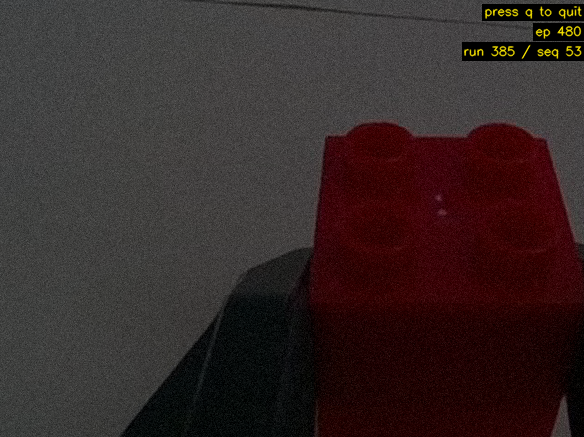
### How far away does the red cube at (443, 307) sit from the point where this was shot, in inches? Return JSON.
{"answer_in": 2.9}

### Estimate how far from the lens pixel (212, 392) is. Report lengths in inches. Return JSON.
{"answer_in": 2.6}

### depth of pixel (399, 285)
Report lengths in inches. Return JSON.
{"answer_in": 3.0}

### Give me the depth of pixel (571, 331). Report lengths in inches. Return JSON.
{"answer_in": 3.0}

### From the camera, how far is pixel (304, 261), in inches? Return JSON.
{"answer_in": 3.3}

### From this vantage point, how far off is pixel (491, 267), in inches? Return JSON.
{"answer_in": 3.0}

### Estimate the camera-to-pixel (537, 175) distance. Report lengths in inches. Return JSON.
{"answer_in": 3.5}

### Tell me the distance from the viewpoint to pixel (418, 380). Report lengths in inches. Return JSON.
{"answer_in": 3.2}

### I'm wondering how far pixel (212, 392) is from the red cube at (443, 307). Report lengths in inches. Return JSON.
{"answer_in": 1.0}

